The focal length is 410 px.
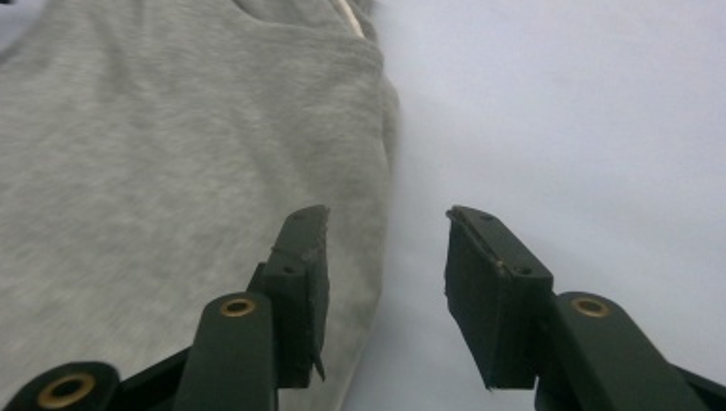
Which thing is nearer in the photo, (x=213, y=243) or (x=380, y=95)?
(x=213, y=243)

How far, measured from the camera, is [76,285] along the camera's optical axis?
0.474 ft

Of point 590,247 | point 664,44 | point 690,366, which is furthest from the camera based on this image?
point 664,44

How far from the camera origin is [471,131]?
0.615 feet

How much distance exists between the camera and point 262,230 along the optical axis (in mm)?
160

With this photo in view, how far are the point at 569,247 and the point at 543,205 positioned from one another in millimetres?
19

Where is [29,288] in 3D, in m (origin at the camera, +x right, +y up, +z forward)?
(-0.119, -0.030, 0.142)

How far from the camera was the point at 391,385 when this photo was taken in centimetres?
13.3

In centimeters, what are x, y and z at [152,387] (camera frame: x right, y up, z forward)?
(-3.2, -2.8, 6.1)

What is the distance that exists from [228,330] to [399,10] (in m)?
0.219

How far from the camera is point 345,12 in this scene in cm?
21.5

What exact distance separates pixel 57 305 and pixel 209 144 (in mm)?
85

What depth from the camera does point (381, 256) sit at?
15.0cm

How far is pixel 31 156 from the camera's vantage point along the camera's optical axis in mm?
178

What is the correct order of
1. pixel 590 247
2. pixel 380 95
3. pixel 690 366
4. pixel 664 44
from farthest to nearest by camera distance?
pixel 664 44 → pixel 380 95 → pixel 590 247 → pixel 690 366

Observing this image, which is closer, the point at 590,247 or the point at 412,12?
the point at 590,247

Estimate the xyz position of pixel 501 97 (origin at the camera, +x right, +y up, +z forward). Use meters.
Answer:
(0.066, 0.051, 0.199)

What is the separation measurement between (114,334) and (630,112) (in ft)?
0.752

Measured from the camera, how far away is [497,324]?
0.075 metres

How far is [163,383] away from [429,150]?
144 millimetres

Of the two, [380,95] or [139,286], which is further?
[380,95]

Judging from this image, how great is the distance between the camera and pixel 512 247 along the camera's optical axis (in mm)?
82
